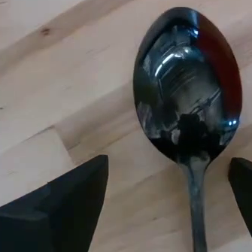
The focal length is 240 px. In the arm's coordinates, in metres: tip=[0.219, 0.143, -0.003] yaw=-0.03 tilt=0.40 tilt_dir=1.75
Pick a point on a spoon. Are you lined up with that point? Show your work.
Spoon: at (187, 78)
Going straight down, the gripper lands at: (170, 167)
Offset right in the image ≈ 0.007 m
Offset up in the image ≈ 0.036 m
Image right, in the arm's axes = (cos(yaw), sin(yaw)) = (cos(-0.03), sin(-0.03)) = (1.000, -0.030)
Image up, in the arm's axes = (-sin(yaw), cos(yaw)) = (0.030, 1.000)
Move = offset right * image right + offset up * image up = 0.007 * (1.000, -0.030) + 0.036 * (0.030, 1.000) = (0.008, 0.036) m
New position = tip + move = (0.219, 0.143) + (0.008, 0.036) = (0.227, 0.179) m
Distance to move = sqrt(0.008^2 + 0.036^2) = 0.037 m
Lined up (within 0.02 m)? 0.037 >= 0.02, so no
